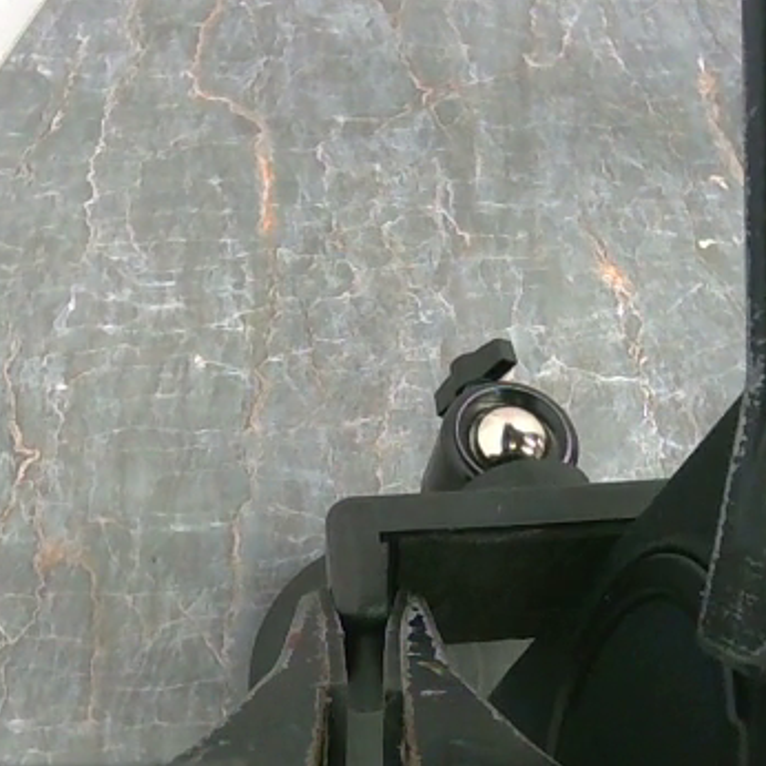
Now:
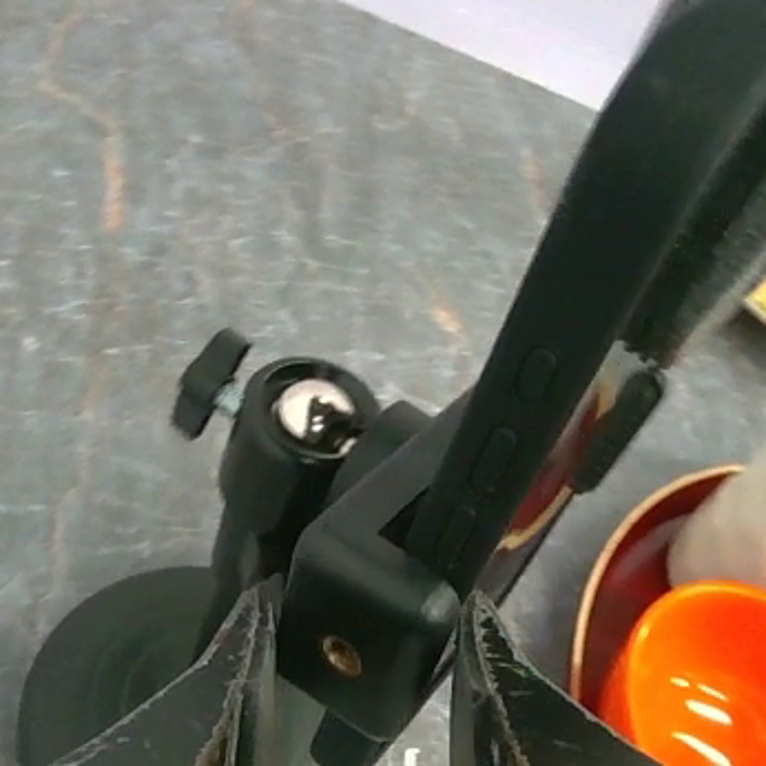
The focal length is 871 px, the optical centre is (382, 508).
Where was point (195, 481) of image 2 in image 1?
[361, 484]
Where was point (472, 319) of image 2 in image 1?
[642, 272]
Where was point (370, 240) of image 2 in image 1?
[527, 198]
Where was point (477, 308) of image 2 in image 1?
[647, 258]
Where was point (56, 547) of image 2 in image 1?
[236, 562]
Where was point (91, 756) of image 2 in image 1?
on the gripper
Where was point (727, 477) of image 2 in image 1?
out of view
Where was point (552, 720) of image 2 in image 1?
on the gripper
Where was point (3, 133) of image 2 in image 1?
[161, 150]
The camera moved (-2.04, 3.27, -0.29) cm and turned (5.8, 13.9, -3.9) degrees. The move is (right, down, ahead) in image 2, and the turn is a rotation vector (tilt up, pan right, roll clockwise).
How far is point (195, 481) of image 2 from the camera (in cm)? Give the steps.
Match in image 1: (361, 484)
Lens distortion: small
With the camera's turn undone = (361, 484) rotated by (-5.8, -13.9, 3.9) degrees = (142, 565)
Disparity in y = 565 - 481 = 84 px
Pixels from centre = 565 - 508 = 57 px
Depth = (focal length × move down - pixels from centre × move ahead) / disparity = (871 × 3.27 - 57 × (-0.29)) / 84 = (2848.17 - (-16.53)) / 84 = 2864.7 / 84 = 34.1 cm
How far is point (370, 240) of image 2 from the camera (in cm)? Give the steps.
Match in image 1: (527, 198)
Lens distortion: small
With the camera's turn undone = (527, 198) rotated by (-5.8, -13.9, 3.9) degrees = (330, 301)
Disparity in y = 301 - 240 = 61 px
Pixels from centre = 301 - 508 = -207 px
Depth = (focal length × move down - pixels from centre × move ahead) / disparity = (871 × 3.27 - (-207) × (-0.29)) / 61 = (2848.17 - 60.03) / 61 = 2788.14 / 61 = 45.7 cm
